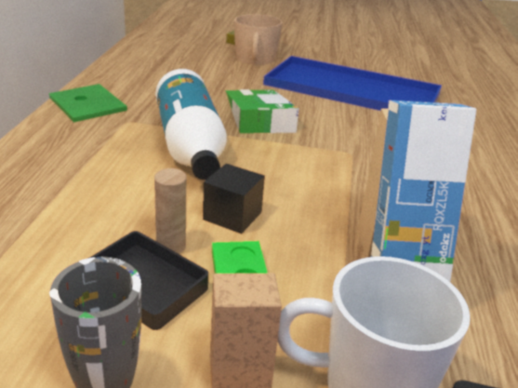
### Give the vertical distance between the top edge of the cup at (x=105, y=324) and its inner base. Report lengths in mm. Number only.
82

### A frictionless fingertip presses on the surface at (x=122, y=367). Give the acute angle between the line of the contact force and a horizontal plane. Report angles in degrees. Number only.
6

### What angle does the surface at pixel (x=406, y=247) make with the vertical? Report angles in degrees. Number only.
17

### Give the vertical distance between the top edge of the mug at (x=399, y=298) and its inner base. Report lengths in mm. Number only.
80

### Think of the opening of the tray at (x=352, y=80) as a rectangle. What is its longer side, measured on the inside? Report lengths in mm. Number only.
249

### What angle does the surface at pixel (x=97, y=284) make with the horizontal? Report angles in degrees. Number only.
89

